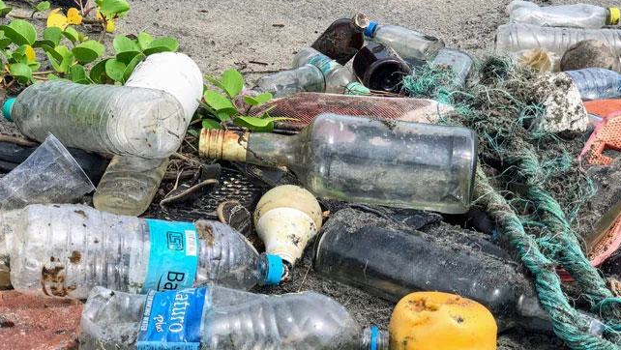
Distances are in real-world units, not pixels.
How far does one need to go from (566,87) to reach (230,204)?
1.28 meters

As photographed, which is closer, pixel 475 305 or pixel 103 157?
pixel 475 305

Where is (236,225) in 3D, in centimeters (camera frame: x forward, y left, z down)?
(250, 24, 16)

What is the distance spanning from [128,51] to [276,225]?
120 centimetres

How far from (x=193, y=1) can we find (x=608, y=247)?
310 cm

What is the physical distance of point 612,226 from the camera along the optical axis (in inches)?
99.7

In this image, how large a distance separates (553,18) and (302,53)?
174 cm

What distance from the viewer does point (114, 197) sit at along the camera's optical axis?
99.8 inches

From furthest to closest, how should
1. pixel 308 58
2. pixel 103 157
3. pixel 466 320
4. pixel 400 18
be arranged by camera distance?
pixel 400 18
pixel 308 58
pixel 103 157
pixel 466 320

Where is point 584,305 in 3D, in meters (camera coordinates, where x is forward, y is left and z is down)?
(2.19, -0.78, 0.37)

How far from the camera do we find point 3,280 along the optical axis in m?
2.16

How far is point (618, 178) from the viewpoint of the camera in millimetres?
2558

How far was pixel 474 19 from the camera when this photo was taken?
4767 mm

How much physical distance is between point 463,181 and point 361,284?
0.54 meters

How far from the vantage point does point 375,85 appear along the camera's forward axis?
3.45m

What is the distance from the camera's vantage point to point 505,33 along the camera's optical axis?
4.18 m

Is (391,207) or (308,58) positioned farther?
(308,58)

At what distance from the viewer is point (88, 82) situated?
124 inches

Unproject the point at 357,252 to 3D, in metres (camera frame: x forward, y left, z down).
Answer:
(2.30, -0.14, 0.23)

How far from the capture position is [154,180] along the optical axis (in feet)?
8.78

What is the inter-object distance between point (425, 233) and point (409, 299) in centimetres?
49

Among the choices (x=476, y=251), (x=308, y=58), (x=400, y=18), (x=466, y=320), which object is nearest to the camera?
(x=466, y=320)

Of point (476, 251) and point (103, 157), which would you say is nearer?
point (476, 251)
